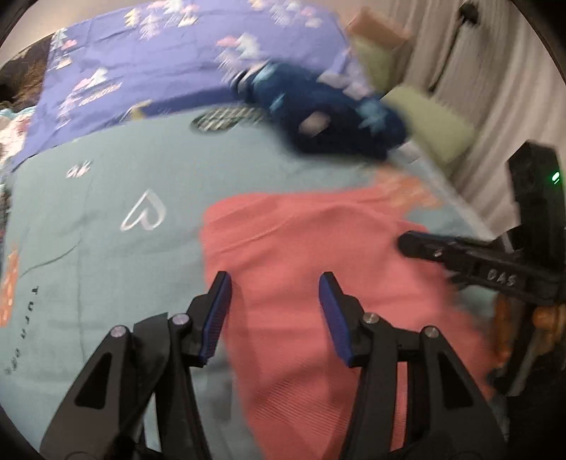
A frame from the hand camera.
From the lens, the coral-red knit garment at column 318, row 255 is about 14.2 cm away.
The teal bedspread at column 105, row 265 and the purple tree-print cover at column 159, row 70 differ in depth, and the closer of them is the teal bedspread.
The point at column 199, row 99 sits 47.8 cm from the camera.
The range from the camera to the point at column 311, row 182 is 23.5 cm.
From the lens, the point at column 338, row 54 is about 76.1 cm away.
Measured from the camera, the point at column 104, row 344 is 5.0 cm away.
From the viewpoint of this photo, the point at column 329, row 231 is 15.4 cm away.
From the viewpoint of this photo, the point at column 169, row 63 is 50.6 cm away.
